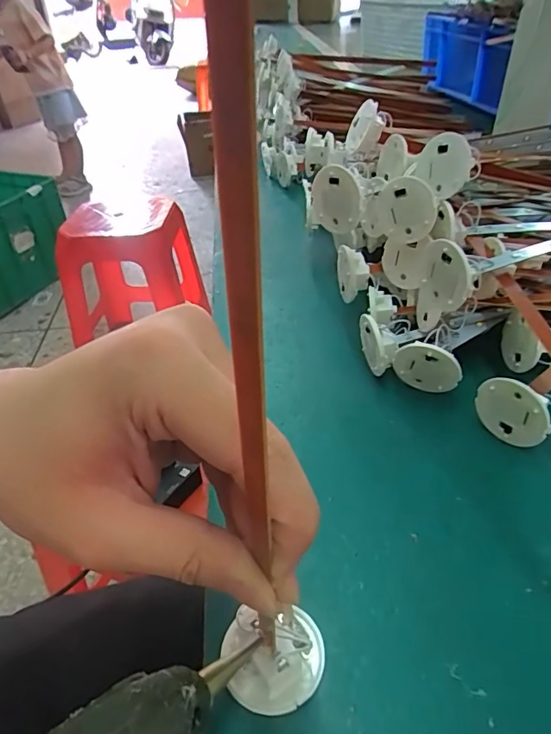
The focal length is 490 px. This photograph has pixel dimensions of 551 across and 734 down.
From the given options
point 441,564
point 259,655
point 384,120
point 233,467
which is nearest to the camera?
point 233,467

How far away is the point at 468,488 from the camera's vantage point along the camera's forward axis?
0.242 metres

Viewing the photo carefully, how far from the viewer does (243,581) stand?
0.142m

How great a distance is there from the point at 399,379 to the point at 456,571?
0.122 m

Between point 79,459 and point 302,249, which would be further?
point 302,249

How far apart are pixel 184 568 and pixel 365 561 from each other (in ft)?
0.339

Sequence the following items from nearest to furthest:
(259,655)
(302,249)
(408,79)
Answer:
(259,655)
(302,249)
(408,79)

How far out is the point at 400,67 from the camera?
32.19 inches

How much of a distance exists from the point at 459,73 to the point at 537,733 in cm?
94.6

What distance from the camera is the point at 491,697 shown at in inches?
6.84

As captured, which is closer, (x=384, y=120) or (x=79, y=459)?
(x=79, y=459)

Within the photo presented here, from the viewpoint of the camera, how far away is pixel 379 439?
273 mm

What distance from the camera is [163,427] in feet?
0.426

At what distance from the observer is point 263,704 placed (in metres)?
0.174

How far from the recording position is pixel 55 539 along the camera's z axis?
0.448 feet

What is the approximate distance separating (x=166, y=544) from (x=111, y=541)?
0.015 m

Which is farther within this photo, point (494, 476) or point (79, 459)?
point (494, 476)

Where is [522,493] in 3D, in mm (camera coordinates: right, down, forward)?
(120, 61, 236)

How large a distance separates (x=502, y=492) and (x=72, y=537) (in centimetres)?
19.6

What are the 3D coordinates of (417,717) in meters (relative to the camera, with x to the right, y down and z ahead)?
(0.050, 0.123, 0.171)

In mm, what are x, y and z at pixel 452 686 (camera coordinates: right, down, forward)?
(64, 116, 177)

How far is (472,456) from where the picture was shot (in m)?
0.256

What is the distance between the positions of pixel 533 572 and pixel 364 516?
7.4cm
